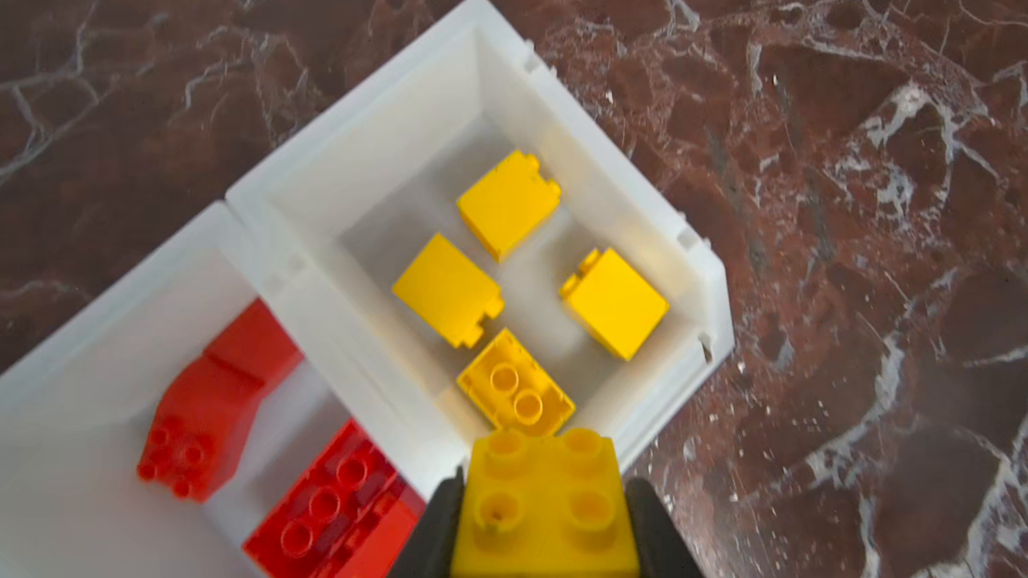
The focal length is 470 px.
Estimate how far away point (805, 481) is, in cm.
24.6
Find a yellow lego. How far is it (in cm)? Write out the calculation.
Position in the image: (543, 568)
Edges: (456, 542), (634, 542)
Apparent size = 634 − 456 = 178 px
True size ≈ 3.0 cm
Depth = focal length × true size / apparent size = 470 × 3.0 / 178 = 7.9 cm
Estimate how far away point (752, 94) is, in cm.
27.8
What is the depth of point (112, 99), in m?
0.245
